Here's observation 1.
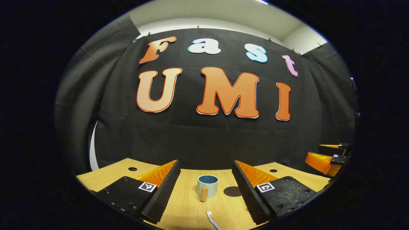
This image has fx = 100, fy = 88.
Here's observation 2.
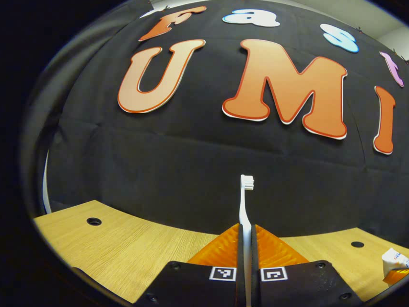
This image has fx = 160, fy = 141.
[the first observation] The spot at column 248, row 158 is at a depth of 53 centimeters.
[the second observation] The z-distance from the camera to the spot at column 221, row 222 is 41 centimeters.
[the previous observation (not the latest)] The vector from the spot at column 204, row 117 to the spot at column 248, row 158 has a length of 39 centimeters.
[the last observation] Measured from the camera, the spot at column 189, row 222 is 43 centimeters away.
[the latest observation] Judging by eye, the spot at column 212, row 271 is 6 centimeters from the camera.
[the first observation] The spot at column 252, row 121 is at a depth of 54 centimeters.
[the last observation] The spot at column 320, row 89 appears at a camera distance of 32 centimeters.
